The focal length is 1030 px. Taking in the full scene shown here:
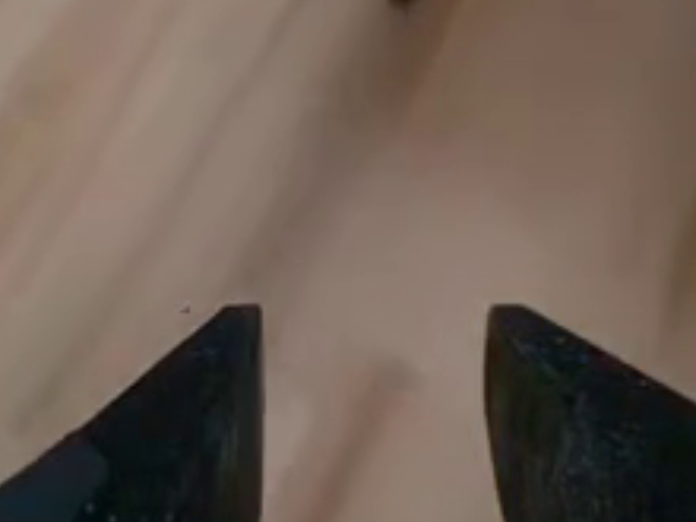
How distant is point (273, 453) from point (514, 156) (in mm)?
133

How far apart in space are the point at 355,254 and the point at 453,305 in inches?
1.47

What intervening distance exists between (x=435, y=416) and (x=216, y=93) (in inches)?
5.17

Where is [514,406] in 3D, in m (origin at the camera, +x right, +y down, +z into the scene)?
(0.015, 0.013, 0.098)

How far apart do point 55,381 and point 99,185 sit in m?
0.065

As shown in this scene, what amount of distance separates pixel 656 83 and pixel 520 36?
0.054m

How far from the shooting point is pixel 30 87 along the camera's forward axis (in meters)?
0.337

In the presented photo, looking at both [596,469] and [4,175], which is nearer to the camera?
[596,469]

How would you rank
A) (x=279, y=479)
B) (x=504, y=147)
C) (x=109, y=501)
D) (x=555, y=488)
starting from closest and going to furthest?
(x=109, y=501) < (x=555, y=488) < (x=279, y=479) < (x=504, y=147)

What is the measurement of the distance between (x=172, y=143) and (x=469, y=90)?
4.27 inches

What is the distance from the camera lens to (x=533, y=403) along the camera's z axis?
9.2 cm

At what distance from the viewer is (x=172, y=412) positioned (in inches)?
3.08

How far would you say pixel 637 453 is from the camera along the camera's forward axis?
75 millimetres

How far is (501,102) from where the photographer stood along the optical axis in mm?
370

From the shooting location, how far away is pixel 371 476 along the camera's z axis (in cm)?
33.5

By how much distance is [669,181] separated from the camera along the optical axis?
1.234 feet

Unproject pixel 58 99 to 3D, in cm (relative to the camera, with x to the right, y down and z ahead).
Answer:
(-9.8, -5.5, 33.8)

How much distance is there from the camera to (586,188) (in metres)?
0.370

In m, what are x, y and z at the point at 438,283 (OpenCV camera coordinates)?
(0.030, 0.007, 0.352)

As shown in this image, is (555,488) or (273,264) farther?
(273,264)

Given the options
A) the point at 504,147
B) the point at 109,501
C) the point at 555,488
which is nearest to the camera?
the point at 109,501

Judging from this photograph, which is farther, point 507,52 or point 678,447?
point 507,52

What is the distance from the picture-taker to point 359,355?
0.342 meters
